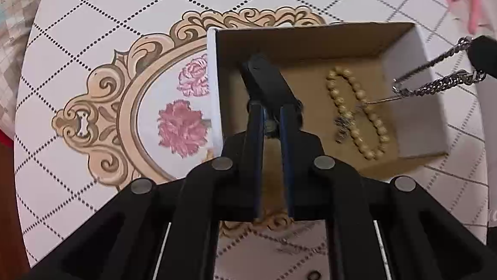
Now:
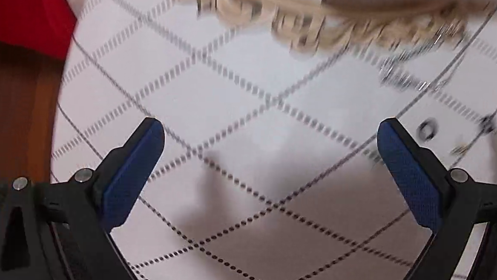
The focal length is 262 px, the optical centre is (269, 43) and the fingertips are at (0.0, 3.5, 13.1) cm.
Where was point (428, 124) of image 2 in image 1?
[315, 272]
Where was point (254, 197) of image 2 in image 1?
out of view
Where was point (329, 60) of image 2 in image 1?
[235, 240]
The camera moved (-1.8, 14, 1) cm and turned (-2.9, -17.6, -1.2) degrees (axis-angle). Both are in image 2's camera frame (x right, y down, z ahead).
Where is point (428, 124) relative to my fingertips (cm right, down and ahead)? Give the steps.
Match in image 1: (315, 272)
Lens distortion: too large to triangulate
Depth by eye ≈ 14.2 cm
Right of the camera ≈ 10.4 cm
Down from the camera ≈ 5.3 cm
From the fingertips = (right, down, depth) − fingertips = (10.4, 5.3, 14.2) − (0.0, 3.5, 13.1) = (10.4, 1.8, 1.1) cm
If I closed now, would that point be between the fingertips? no
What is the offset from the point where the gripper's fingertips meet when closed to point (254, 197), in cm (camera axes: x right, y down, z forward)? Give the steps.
Match in image 1: out of view, so can't triangulate
Depth by eye ≈ 13.9 cm
Right of the camera ≈ -0.9 cm
Down from the camera ≈ 9.3 cm
From the fingertips = (right, down, depth) − fingertips = (-0.9, 9.3, 13.9) − (0.0, 3.5, 13.1) = (-0.9, 5.8, 0.8) cm
If I closed now, would that point be between the fingertips? no
